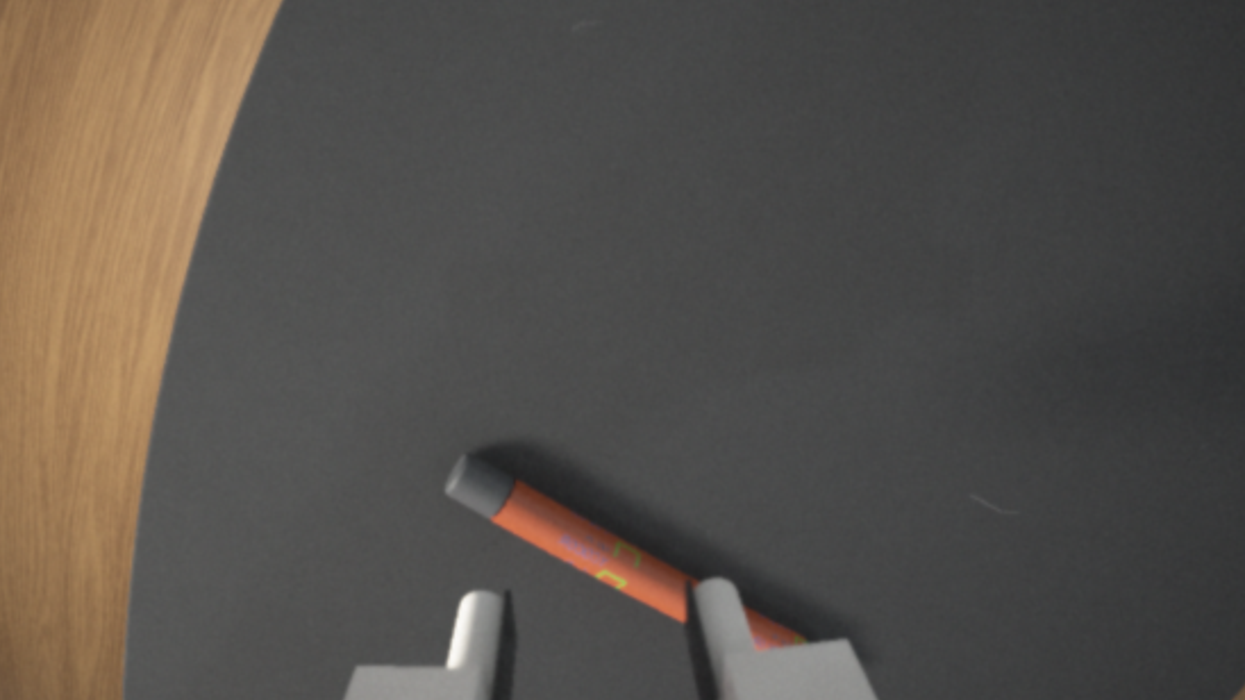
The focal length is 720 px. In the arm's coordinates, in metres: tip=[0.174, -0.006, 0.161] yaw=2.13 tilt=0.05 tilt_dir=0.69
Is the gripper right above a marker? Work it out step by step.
Marker: pixel (587, 544)
Spot straight below the gripper: (588, 438)
Gap right in the image ≈ -0.001 m
Gap up in the image ≈ -0.025 m
Image right, in the arm's axes = (cos(yaw), sin(yaw)) = (cos(2.13), sin(2.13)) = (-0.531, 0.848)
Image up, in the arm's axes = (-sin(yaw), cos(yaw)) = (-0.848, -0.531)
Move = gap right × image right + gap up × image up = -0.001 × (-0.531, 0.848) + (-0.025) × (-0.848, -0.531) = (0.022, 0.012) m
Target = tip + move = (0.174, -0.006) + (0.022, 0.012) = (0.196, 0.006) m
Length of the move = √(0.022² + 0.012²) = 0.025 m
Lined up (within 0.02 m)? 0.025 ≥ 0.02, so no
